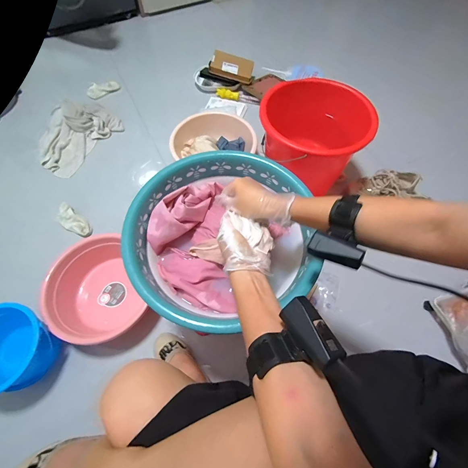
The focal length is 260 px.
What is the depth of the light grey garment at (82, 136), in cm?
109.4
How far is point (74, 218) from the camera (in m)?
0.900
